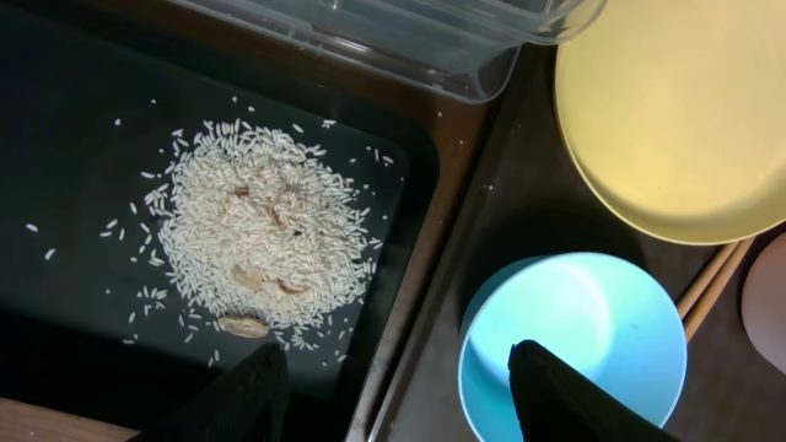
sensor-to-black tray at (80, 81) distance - 20.8 cm
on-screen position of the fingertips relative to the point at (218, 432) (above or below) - above
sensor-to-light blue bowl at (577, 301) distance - 24.2 cm
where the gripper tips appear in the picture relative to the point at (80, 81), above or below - below
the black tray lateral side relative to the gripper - left
